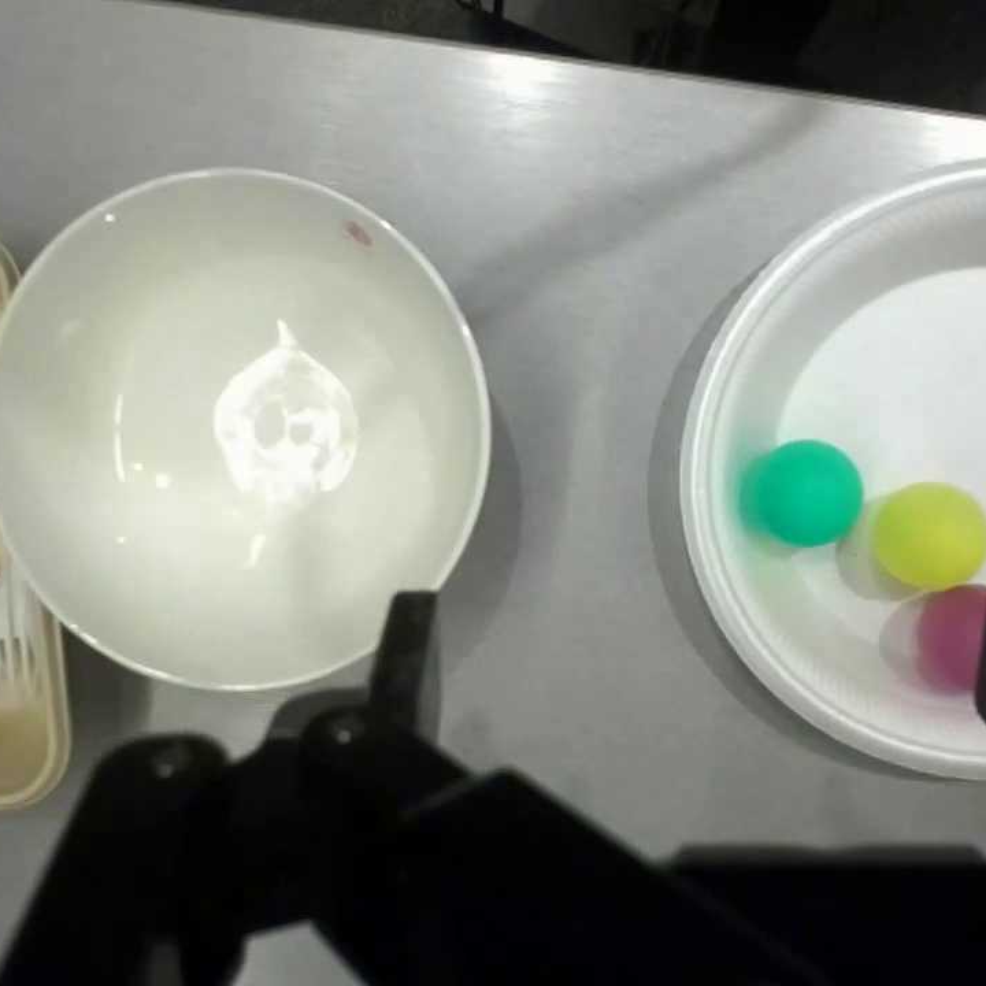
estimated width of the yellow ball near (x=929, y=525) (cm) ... 4.1
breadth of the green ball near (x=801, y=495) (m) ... 0.043
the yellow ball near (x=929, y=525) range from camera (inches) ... 14.4
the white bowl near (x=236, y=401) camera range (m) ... 0.403
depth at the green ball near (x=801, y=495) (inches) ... 14.5
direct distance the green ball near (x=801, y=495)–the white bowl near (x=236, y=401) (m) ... 0.223
